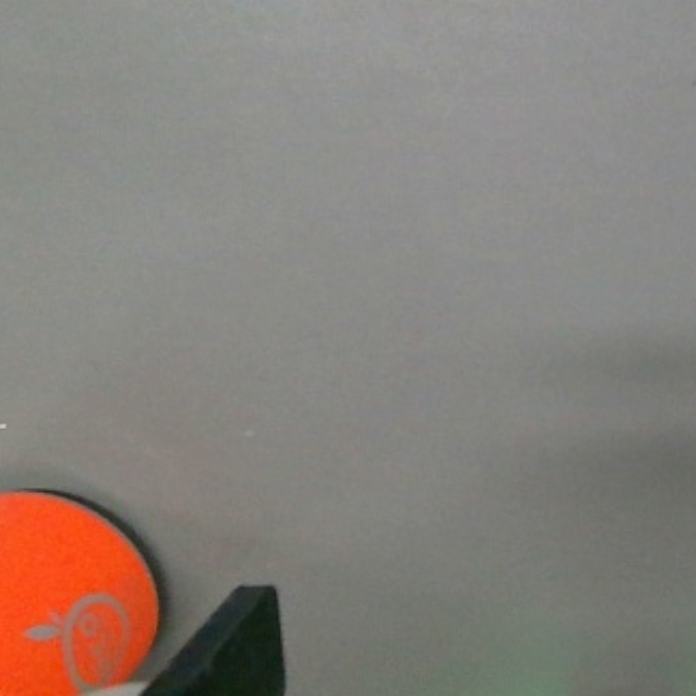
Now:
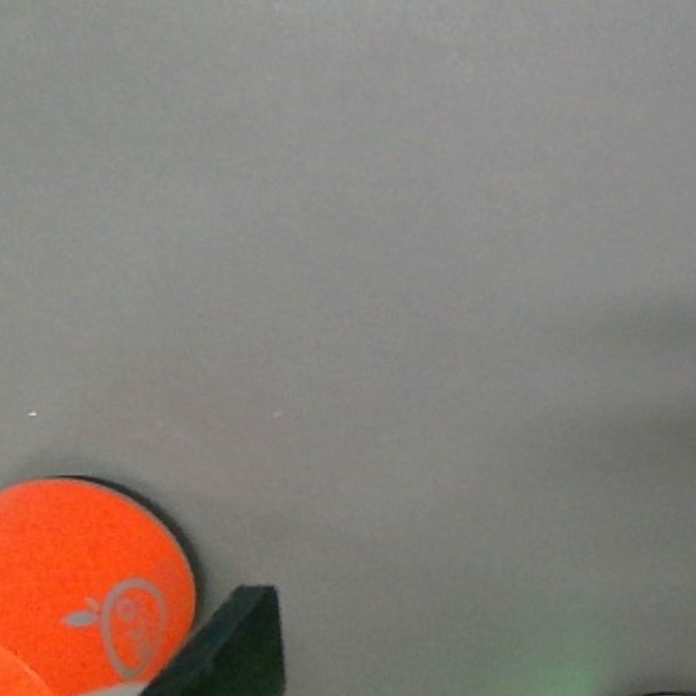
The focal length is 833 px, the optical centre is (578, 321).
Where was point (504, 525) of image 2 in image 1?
[470, 550]
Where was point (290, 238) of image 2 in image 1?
[270, 261]
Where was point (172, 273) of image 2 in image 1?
[151, 290]
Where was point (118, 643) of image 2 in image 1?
[79, 658]
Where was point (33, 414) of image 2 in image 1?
[3, 426]
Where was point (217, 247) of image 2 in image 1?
[197, 267]
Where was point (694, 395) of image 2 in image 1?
[660, 426]
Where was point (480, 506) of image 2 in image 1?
[447, 530]
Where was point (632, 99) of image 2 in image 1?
[608, 139]
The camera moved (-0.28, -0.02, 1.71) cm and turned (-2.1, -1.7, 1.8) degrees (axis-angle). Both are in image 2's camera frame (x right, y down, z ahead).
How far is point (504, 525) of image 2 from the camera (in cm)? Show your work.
Same point in image 1: (470, 550)
Lens distortion: small
With the camera's turn undone = (470, 550) rotated by (2.1, 1.7, -1.8) degrees = (503, 520)
Parallax in y = 520 - 525 = -5 px, too small to triangulate
Depth by eye ≈ 63.8 cm
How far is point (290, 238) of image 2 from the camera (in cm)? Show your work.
Same point in image 1: (270, 261)
Lens distortion: small
With the camera's turn undone = (270, 261) rotated by (2.1, 1.7, -1.8) degrees = (295, 240)
Parallax in x = 295 - 290 = 5 px, too small to triangulate
Depth by eye ≈ 57.4 cm
